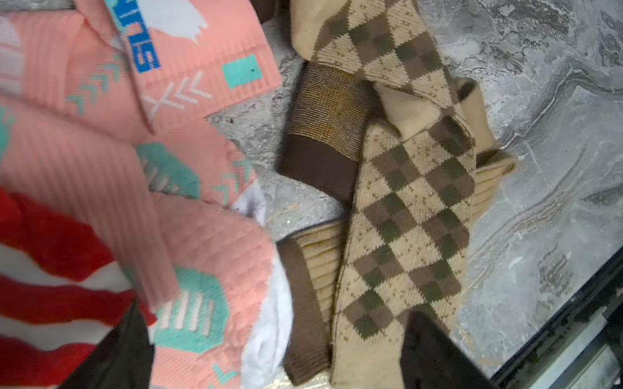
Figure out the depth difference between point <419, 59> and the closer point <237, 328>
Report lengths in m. 0.037 m
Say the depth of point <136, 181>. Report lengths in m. 0.177 m
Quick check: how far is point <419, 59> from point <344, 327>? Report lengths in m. 0.155 m
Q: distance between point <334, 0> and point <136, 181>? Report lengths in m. 0.141 m
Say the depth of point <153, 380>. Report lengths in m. 0.199 m
